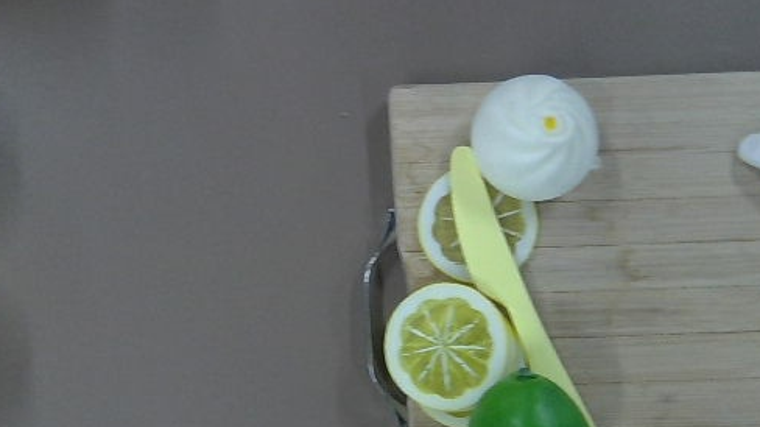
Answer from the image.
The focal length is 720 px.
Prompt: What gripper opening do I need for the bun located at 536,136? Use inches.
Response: 2.2 inches.

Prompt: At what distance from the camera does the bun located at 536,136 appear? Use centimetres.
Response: 31.5 centimetres.

